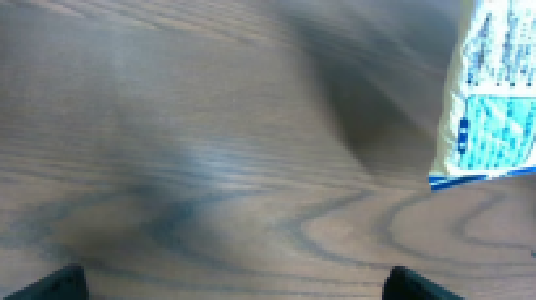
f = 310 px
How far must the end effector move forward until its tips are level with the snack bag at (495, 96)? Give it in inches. 5.5
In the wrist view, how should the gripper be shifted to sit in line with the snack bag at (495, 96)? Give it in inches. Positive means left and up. (-7.0, 1.1)
